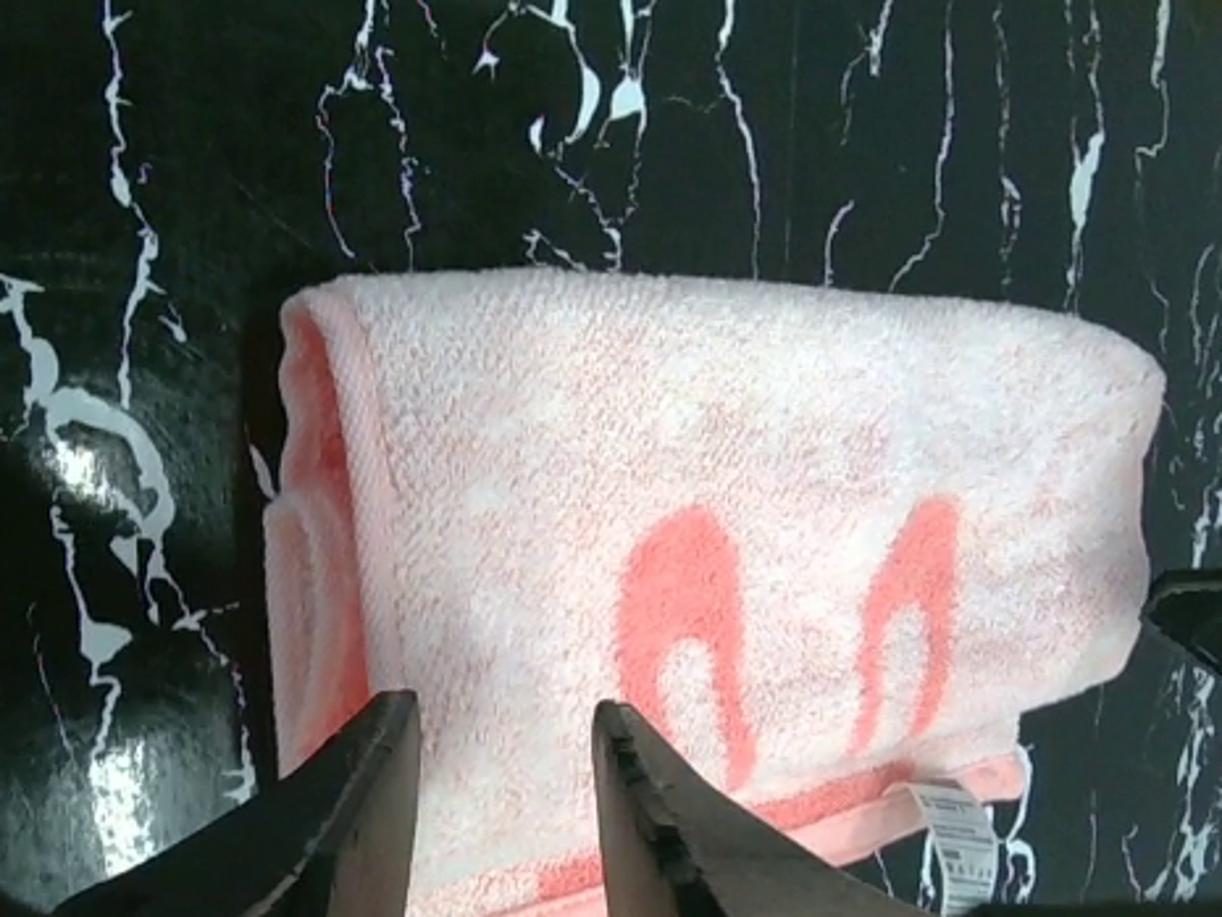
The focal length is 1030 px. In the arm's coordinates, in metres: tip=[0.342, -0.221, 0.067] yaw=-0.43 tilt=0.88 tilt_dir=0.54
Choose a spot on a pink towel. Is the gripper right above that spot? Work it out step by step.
Pink towel: at (815, 524)
Going straight down, the gripper lands at: (409, 686)
Offset right in the picture ~ 0.102 m
Offset up in the picture ~ 0.023 m
Picture right, in the arm's axes = (cos(yaw), sin(yaw)) = (cos(-0.43), sin(-0.43)) = (0.909, -0.417)
Picture up, in the arm's axes = (-sin(yaw), cos(yaw)) = (0.417, 0.909)
Move = offset right * picture right + offset up * picture up = 0.102 * (0.909, -0.417) + 0.023 * (0.417, 0.909) = (0.102, -0.022) m
Target = tip + move = (0.342, -0.221) + (0.102, -0.022) = (0.444, -0.243) m
Distance to move = sqrt(0.102**2 + (-0.022)**2) = 0.104 m
Lined up (within 0.02 m)? 0.104 >= 0.02, so no
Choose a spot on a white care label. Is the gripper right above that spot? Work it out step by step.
White care label: at (963, 826)
Going straight down, the gripper lands at: (409, 686)
Offset right in the picture ~ 0.166 m
Offset up in the picture ~ -0.062 m
Picture right, in the arm's axes = (cos(yaw), sin(yaw)) = (cos(-0.43), sin(-0.43)) = (0.909, -0.417)
Picture up, in the arm's axes = (-sin(yaw), cos(yaw)) = (0.417, 0.909)
Move = offset right * picture right + offset up * picture up = 0.166 * (0.909, -0.417) + (-0.062) * (0.417, 0.909) = (0.125, -0.126) m
Target = tip + move = (0.342, -0.221) + (0.125, -0.126) = (0.467, -0.347) m
Distance to move = sqrt(0.125**2 + (-0.126)**2) = 0.177 m
Lined up (within 0.02 m)? 0.177 >= 0.02, so no
